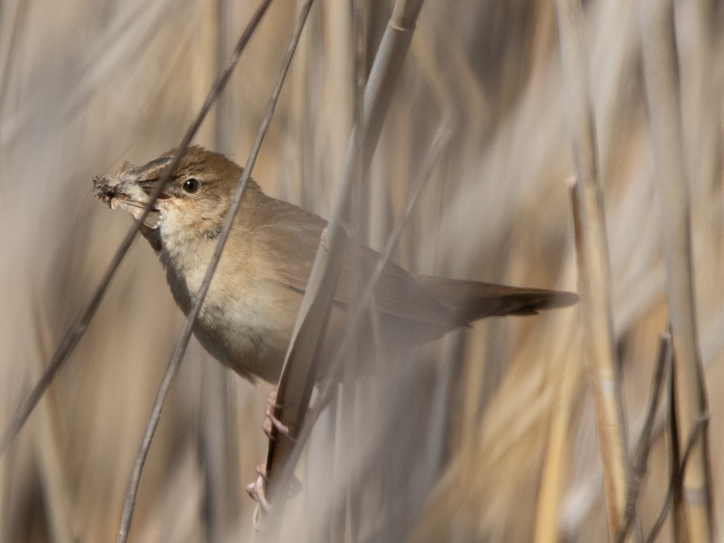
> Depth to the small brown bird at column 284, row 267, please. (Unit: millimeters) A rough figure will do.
385 millimeters
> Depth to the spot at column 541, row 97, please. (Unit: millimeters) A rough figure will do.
358 millimeters
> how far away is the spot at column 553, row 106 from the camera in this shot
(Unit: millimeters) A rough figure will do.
357 millimeters
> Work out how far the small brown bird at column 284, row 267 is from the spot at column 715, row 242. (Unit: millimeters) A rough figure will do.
115 millimeters
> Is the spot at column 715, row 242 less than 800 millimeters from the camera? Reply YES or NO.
YES
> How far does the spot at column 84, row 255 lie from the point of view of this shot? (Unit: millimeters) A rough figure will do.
386 millimeters
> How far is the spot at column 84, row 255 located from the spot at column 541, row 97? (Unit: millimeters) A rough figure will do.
131 millimeters
